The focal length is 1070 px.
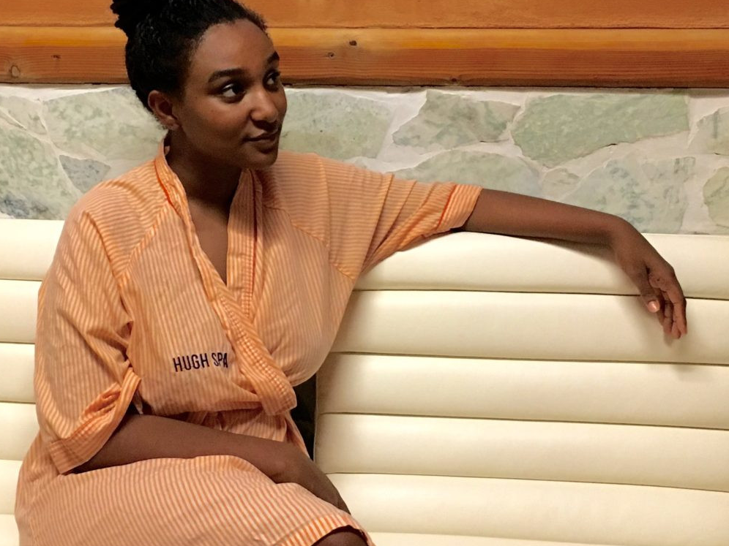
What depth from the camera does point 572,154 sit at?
1987 mm

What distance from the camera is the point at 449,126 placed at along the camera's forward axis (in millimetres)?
1975

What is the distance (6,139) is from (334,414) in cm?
82

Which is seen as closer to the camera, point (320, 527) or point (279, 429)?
point (320, 527)

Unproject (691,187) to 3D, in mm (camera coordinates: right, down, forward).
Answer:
(596, -159, 2000)

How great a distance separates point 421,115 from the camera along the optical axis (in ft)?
6.46

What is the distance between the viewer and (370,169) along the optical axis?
1997 millimetres

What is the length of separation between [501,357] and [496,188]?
35cm

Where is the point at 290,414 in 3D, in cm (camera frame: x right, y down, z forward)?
(-14, 26, 194)

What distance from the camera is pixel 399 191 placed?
6.08 feet

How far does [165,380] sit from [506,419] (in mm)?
603

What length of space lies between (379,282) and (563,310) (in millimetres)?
311

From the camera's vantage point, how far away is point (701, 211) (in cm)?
201

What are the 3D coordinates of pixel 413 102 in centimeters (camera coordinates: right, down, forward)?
(9, -31, 196)

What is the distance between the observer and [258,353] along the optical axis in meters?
1.64

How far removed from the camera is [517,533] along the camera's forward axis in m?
1.82

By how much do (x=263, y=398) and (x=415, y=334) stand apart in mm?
319

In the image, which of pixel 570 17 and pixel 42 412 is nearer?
pixel 42 412

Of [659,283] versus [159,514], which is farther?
[659,283]

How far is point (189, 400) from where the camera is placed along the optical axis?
1628mm

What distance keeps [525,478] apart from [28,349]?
89 centimetres
